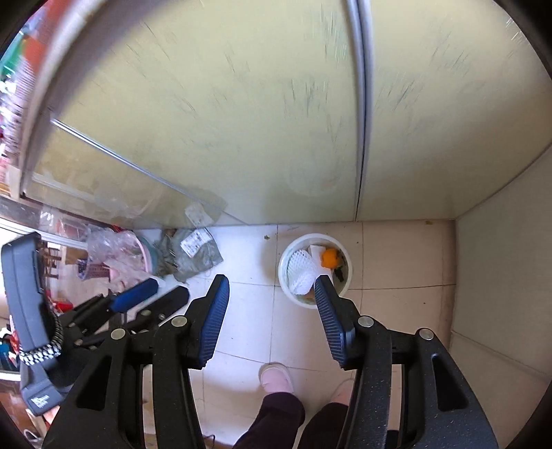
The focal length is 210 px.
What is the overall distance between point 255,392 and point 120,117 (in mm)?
818

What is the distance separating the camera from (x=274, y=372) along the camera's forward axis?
1.822 ft

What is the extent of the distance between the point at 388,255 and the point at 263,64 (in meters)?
0.59

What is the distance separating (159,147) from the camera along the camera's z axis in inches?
7.36

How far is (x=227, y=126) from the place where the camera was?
0.523ft

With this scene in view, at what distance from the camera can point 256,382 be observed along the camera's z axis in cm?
59.4

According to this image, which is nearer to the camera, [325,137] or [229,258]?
[325,137]

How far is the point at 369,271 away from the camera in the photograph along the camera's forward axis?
1.821ft

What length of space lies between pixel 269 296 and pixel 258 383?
1.073 ft

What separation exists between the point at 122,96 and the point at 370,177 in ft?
0.88

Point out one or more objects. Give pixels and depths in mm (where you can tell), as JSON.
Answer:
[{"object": "net", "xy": [302, 271]}, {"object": "peel", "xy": [329, 258], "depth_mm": 482}]

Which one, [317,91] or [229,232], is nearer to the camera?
[317,91]

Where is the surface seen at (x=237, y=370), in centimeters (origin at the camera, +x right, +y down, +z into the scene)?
(-11.3, 50.4, 62.4)

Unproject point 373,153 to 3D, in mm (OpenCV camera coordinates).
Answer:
(102, -74, 182)

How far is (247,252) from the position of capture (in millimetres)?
722

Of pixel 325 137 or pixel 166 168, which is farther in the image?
pixel 166 168

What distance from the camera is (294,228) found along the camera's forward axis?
2.224ft

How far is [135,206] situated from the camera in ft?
1.30
